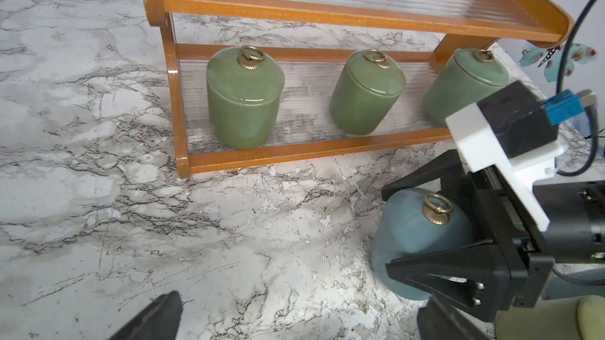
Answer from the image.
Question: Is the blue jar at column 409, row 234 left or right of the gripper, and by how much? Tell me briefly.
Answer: I'd say 3.8 inches right.

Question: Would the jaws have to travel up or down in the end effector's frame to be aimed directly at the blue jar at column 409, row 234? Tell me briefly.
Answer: The gripper should go down.

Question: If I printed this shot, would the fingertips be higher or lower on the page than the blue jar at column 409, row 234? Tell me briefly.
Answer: The fingertips are lower in the shot.

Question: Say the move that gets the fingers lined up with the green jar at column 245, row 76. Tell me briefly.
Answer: I'd say 1.9 inches left and 1.8 inches up.

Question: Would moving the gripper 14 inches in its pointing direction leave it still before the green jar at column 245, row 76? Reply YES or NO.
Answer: NO.

